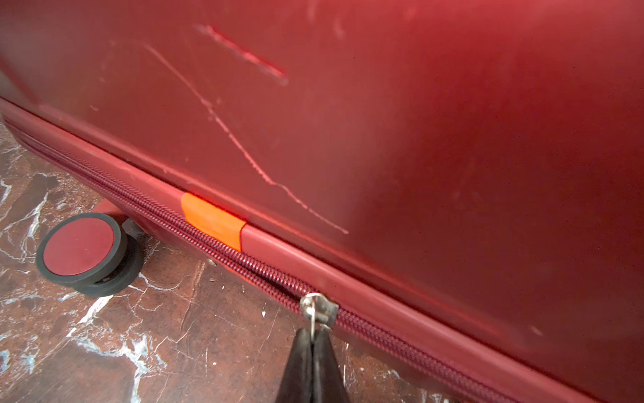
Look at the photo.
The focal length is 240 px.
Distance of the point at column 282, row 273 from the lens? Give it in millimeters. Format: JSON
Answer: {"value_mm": 91}
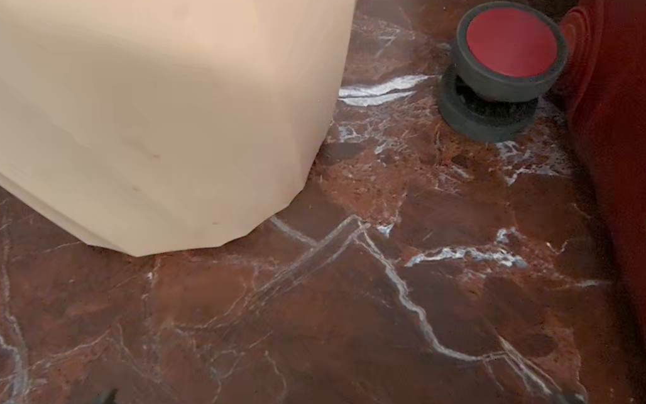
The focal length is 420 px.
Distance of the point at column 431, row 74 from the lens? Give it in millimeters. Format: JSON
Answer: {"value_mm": 268}
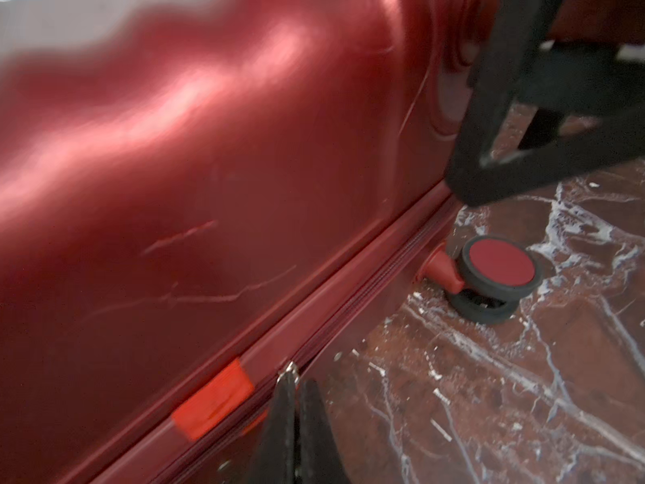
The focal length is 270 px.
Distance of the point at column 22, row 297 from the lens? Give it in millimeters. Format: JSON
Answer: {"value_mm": 50}
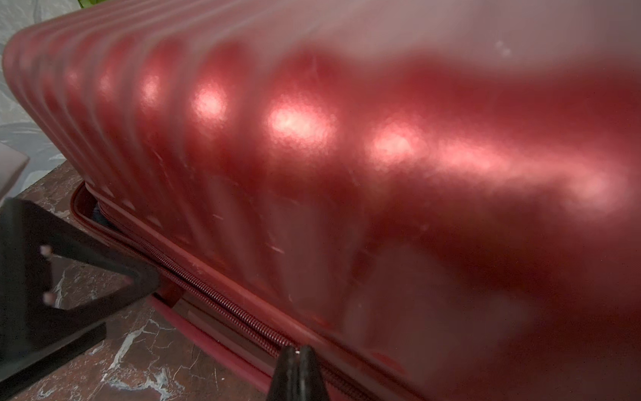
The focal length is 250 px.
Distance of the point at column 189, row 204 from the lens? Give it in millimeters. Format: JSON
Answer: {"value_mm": 97}
